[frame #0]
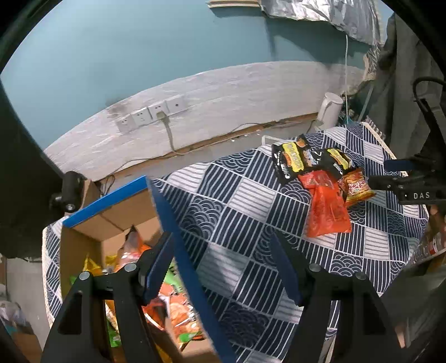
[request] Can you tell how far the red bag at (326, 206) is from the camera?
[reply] Approximately 0.268 meters
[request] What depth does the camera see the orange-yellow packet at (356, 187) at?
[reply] Approximately 0.266 meters
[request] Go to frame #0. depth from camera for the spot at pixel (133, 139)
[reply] Approximately 0.750 meters
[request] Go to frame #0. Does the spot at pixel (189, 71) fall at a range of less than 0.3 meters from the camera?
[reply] Nope
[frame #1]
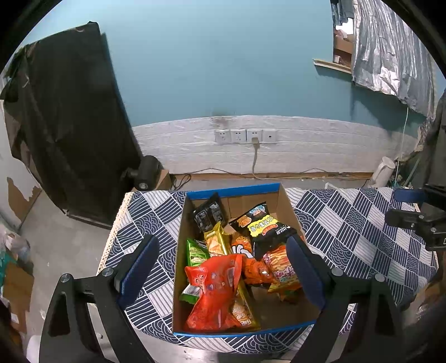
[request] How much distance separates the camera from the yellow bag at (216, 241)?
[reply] Approximately 0.310 meters
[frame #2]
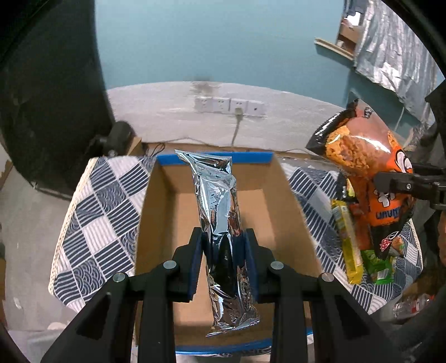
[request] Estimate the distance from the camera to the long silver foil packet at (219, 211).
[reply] Approximately 0.108 meters
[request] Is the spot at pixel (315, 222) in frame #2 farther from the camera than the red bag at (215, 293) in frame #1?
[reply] Yep
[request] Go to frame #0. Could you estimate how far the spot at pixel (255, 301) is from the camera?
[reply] Approximately 0.213 meters
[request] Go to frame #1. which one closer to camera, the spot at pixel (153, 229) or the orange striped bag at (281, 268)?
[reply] The orange striped bag at (281, 268)
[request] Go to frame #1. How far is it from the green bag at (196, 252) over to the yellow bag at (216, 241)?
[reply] Approximately 0.043 meters
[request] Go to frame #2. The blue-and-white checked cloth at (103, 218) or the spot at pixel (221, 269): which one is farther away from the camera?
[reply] The blue-and-white checked cloth at (103, 218)
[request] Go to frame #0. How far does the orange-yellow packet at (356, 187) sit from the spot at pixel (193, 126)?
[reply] Approximately 0.753 meters
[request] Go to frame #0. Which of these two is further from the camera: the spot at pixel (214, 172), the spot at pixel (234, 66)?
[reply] The spot at pixel (234, 66)
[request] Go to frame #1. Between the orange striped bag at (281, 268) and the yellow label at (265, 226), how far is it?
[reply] Approximately 0.086 meters
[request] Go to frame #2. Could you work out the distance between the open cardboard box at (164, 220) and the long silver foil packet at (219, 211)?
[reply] Approximately 0.242 meters
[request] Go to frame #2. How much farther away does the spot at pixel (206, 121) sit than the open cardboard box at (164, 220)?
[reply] Approximately 0.534 meters
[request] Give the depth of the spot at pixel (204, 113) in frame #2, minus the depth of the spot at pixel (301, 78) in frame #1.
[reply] 0.193 meters
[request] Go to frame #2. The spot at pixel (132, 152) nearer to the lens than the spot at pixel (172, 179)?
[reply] Nope
